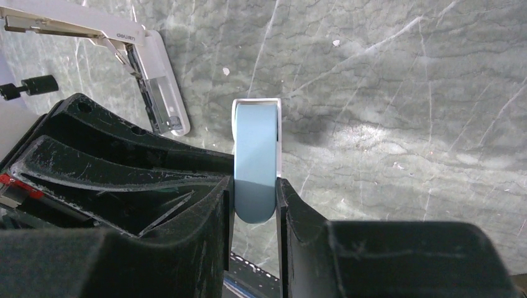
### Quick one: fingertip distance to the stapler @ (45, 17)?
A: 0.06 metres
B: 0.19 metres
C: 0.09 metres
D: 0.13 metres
B

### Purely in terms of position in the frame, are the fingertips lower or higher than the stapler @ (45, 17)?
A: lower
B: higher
A

